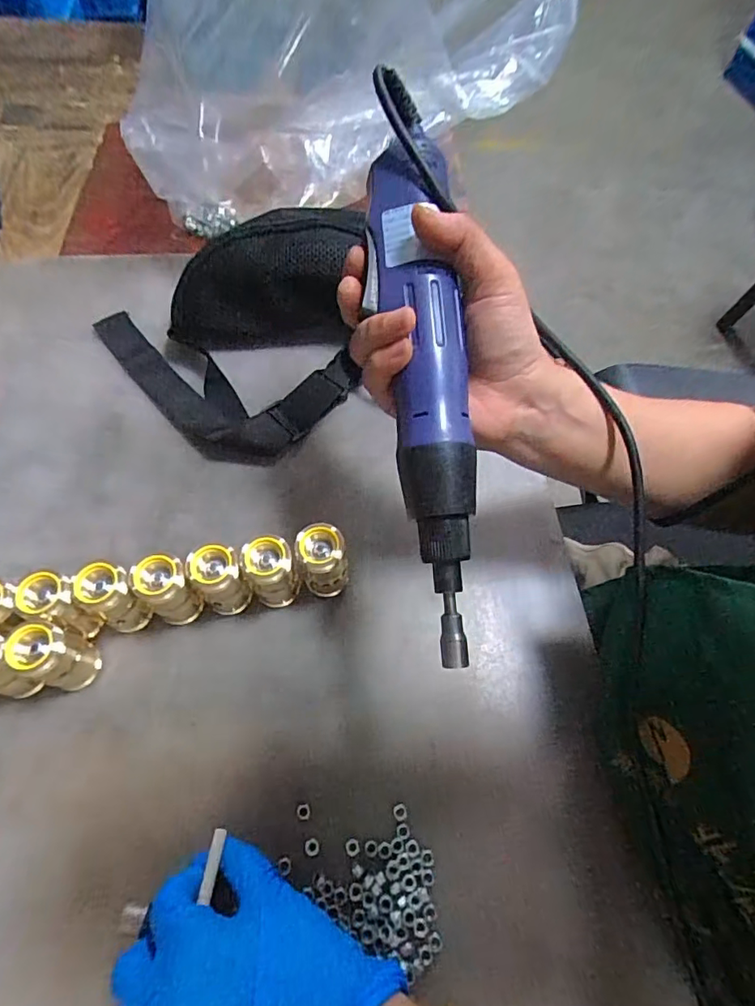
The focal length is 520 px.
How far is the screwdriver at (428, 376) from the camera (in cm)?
25.3
